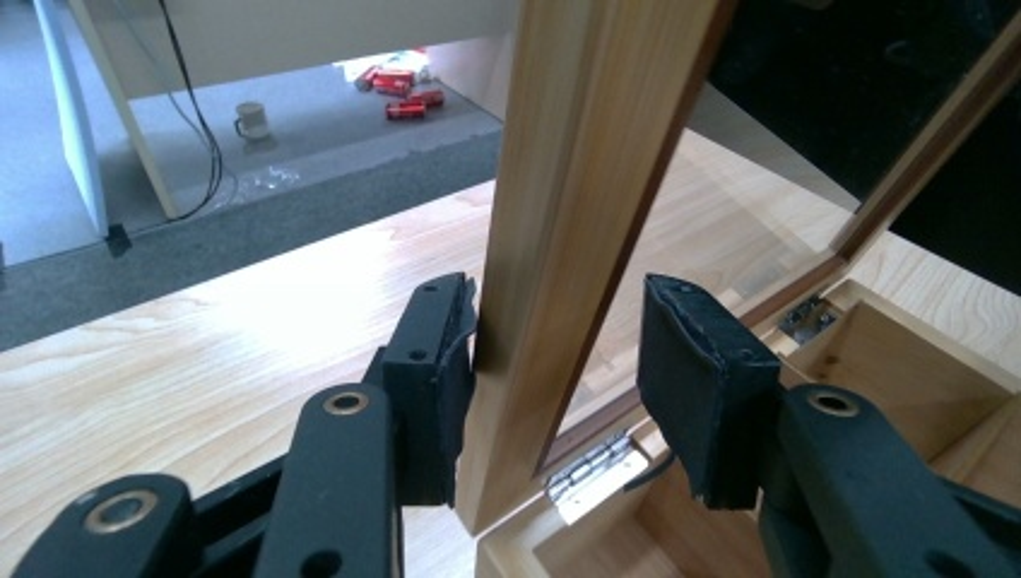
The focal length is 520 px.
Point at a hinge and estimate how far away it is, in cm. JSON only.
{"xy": [598, 475], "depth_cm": 18.1}
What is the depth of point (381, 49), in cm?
157.0
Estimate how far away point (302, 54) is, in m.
1.42
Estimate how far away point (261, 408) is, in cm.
27.4
